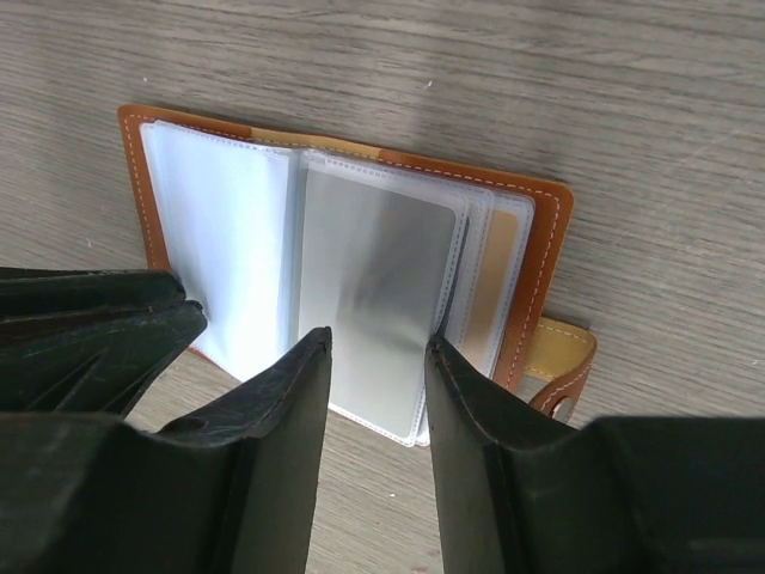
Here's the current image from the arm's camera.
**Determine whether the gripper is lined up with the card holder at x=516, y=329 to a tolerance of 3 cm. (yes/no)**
no

